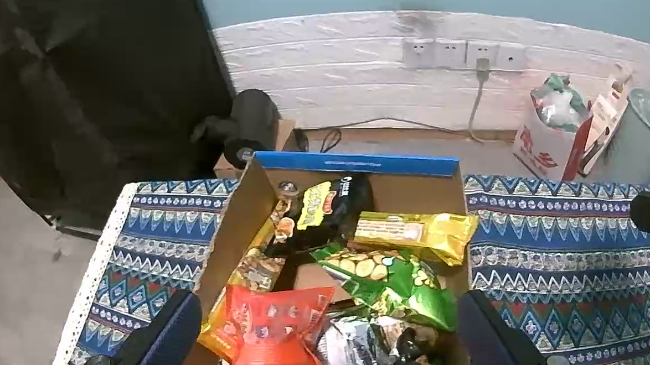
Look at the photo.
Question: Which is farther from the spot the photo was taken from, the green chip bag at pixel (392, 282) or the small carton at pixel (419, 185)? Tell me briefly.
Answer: The small carton, by depth.

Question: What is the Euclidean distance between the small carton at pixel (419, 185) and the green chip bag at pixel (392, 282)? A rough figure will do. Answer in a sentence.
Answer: My estimate is 5 in.

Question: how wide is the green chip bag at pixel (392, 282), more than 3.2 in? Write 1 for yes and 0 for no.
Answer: 0

